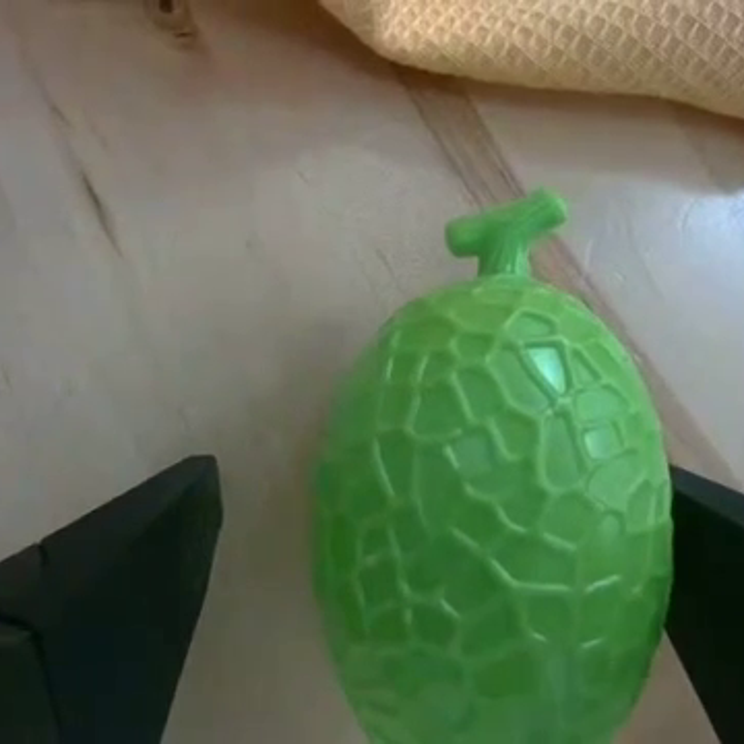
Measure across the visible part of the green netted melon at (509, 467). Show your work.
True size ~ 4.5 cm
Endpoints: (317, 467), (668, 467)
Size in pixels = 668 - 317 = 351 px
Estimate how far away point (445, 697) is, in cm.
7.5
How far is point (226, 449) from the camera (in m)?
0.113
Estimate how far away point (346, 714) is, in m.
0.109
